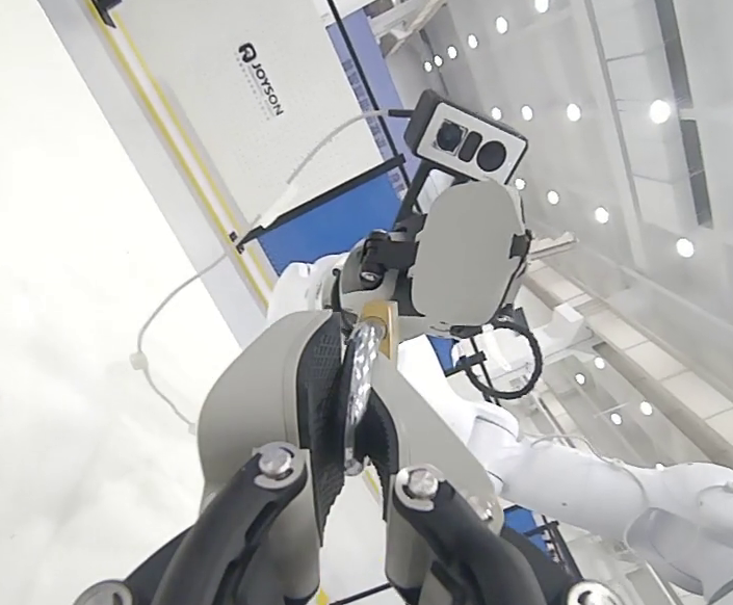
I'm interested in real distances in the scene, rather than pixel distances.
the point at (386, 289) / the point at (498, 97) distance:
8.02 m.
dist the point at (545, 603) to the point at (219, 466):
0.06 m.
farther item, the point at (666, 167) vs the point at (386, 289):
The point at (666, 167).
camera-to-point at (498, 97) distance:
7.47 m.
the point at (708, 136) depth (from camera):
5.05 m.
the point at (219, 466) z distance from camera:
0.09 m.
